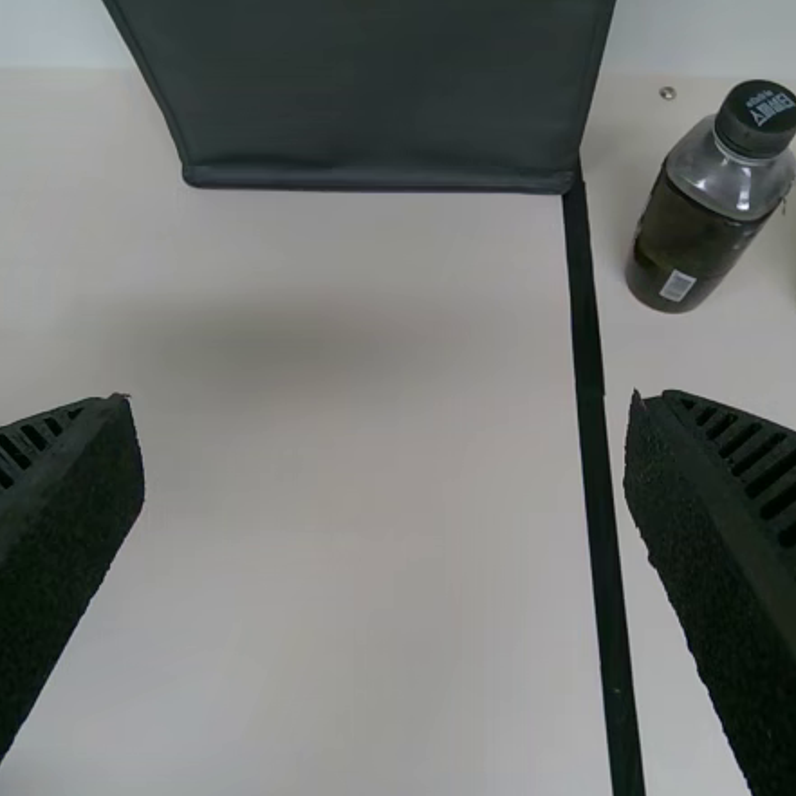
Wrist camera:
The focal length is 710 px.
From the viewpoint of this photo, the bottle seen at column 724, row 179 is 38.5cm away.
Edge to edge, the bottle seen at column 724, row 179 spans 6.6cm.
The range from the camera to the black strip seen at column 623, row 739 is 38.6cm.
